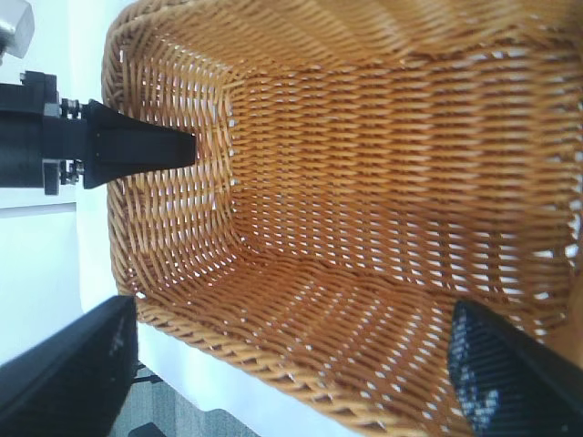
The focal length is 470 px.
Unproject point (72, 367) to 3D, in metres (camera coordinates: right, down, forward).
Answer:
(-0.042, 0.030, 0.088)

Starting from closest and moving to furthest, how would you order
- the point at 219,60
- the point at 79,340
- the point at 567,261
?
the point at 79,340 < the point at 567,261 < the point at 219,60

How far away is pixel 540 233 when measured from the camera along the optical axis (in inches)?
8.34

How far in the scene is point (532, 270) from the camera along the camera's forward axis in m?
0.216

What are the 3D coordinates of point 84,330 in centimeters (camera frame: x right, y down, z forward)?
(-4.3, 2.5, 9.6)

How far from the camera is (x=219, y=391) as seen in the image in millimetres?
422

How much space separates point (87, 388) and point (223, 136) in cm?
25.5

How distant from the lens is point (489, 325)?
0.338 ft

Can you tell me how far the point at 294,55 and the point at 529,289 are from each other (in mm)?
177

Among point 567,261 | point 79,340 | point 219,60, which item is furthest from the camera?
point 219,60

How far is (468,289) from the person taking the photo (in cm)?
23.6

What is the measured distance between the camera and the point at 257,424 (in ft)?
1.277

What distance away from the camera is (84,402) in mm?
94

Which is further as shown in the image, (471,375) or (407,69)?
(407,69)

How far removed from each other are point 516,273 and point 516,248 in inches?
0.47

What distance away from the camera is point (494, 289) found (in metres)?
0.228

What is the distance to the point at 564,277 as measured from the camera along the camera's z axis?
208 millimetres

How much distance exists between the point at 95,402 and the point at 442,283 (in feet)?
0.618

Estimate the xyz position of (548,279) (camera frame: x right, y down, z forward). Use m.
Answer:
(0.114, 0.032, 0.211)

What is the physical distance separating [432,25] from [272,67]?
122mm

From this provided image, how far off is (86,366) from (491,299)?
0.193m

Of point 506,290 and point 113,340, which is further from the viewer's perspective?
point 506,290
